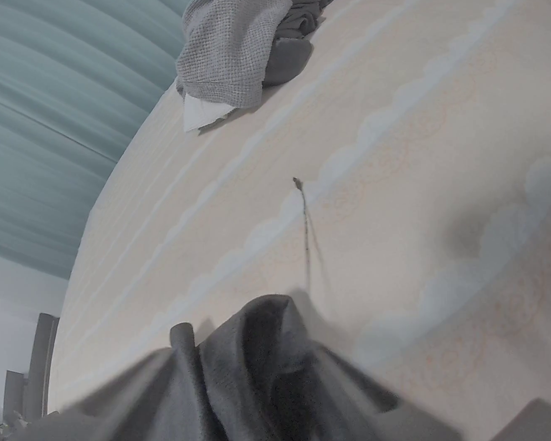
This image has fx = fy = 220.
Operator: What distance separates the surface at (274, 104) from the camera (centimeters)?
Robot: about 17.7 cm
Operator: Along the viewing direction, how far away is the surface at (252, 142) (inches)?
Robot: about 6.7 in
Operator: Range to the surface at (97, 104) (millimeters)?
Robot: about 946 mm
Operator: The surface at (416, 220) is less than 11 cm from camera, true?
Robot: yes
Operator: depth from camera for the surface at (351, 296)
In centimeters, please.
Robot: about 8.4 cm
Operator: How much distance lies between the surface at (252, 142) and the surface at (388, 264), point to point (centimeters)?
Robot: about 13.5 cm
